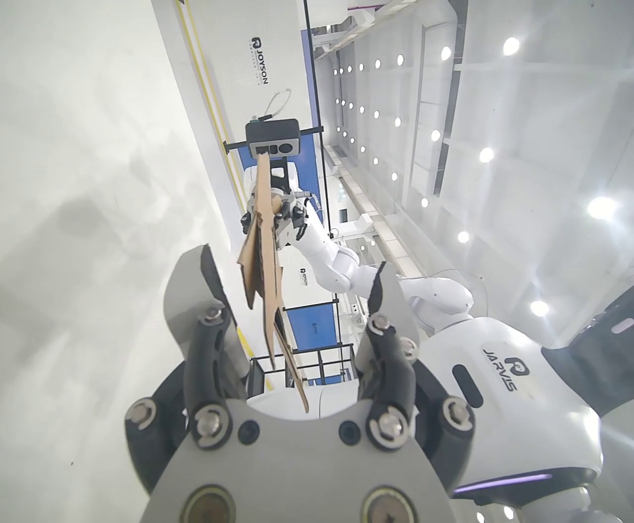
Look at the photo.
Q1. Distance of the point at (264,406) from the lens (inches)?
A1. Roughly 18.5 in from the viewpoint.

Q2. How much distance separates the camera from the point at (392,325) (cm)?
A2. About 9.2 cm.

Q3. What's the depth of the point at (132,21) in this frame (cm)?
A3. Depth: 32.8 cm.

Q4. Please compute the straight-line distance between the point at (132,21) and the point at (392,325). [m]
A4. That's roughly 0.559 m.

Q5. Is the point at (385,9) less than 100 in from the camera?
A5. No.

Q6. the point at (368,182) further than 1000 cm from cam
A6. No.

